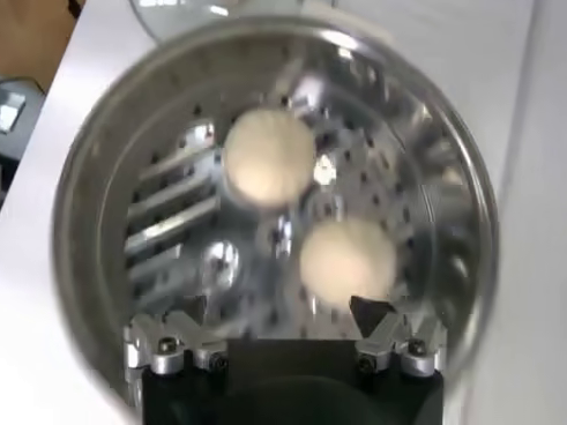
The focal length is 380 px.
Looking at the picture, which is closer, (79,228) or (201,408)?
(201,408)

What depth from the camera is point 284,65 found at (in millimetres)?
314

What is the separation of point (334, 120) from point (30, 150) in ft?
1.179

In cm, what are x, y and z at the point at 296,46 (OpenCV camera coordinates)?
(0.9, -12.5, 28.7)

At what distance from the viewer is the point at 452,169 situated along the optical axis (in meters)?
0.281

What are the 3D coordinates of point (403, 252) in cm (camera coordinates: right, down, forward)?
(10.3, 3.4, 33.1)

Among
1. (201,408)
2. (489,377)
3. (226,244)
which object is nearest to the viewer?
(201,408)

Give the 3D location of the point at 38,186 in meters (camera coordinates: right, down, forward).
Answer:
(-0.289, -0.031, 0.427)

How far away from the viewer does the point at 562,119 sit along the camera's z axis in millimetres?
548

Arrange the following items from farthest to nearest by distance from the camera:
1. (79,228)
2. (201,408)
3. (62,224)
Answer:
1. (79,228)
2. (62,224)
3. (201,408)

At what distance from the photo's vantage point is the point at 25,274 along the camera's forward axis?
41.1cm

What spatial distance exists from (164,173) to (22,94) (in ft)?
3.012

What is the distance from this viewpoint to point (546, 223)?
0.518 metres

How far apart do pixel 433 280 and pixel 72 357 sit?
0.386 meters

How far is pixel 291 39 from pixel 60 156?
0.321 metres

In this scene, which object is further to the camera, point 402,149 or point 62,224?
point 402,149

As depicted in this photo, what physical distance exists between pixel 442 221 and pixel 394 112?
3.82 inches

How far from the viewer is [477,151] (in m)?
0.279

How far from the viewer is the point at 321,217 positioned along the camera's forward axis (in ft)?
1.063

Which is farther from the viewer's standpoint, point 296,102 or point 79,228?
point 296,102

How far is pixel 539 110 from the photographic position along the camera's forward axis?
540 mm

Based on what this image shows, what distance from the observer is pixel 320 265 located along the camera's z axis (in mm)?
287

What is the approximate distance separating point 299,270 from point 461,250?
0.408 feet
